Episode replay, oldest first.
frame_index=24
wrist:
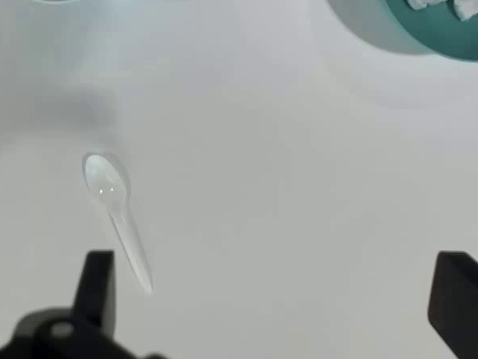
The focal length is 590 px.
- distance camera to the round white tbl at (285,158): 53.1 centimetres
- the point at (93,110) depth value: 50.4 centimetres
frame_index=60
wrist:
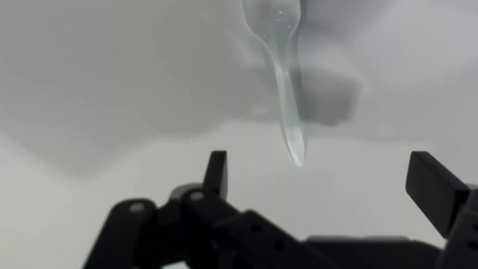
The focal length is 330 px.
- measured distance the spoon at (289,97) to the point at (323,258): 15.5 centimetres
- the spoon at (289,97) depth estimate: 22.3 centimetres
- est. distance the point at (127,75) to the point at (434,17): 19.2 centimetres
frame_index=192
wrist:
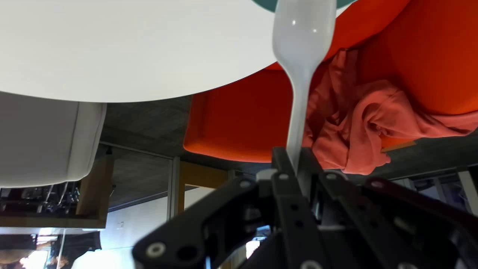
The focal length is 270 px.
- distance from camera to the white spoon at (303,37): 16.3 centimetres
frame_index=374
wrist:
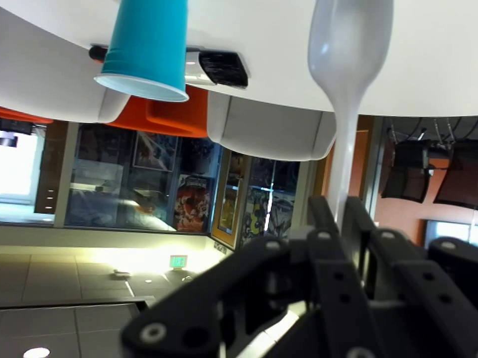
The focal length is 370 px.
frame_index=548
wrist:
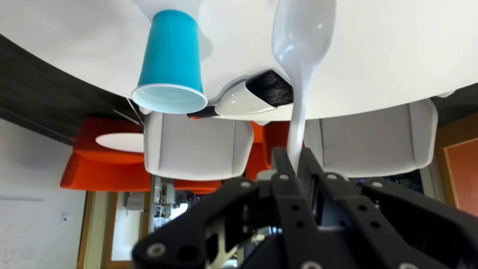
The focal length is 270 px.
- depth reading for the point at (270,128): 174.0 centimetres
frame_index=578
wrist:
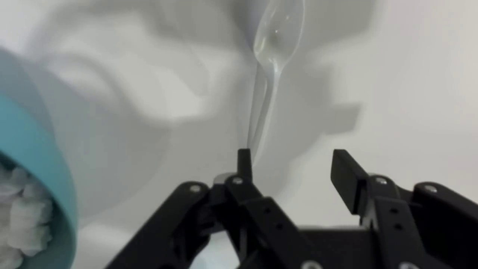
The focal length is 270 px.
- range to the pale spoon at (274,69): 19.7 centimetres
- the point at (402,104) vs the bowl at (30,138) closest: the bowl at (30,138)
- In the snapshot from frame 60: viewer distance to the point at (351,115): 22.6 centimetres
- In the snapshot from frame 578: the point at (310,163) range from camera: 28.1 centimetres
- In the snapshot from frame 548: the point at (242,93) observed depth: 58.1 centimetres
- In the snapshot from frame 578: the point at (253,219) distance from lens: 9.2 centimetres
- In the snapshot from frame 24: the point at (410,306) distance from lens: 59.0 centimetres
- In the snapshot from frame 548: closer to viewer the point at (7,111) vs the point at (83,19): the point at (83,19)
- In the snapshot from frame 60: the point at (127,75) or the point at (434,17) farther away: the point at (127,75)
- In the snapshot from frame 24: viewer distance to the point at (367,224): 55.8 centimetres
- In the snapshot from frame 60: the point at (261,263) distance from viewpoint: 8.1 centimetres
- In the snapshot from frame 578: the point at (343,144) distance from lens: 27.9 centimetres
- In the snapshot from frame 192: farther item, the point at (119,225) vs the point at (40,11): the point at (119,225)
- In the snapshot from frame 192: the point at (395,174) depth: 471.6 centimetres
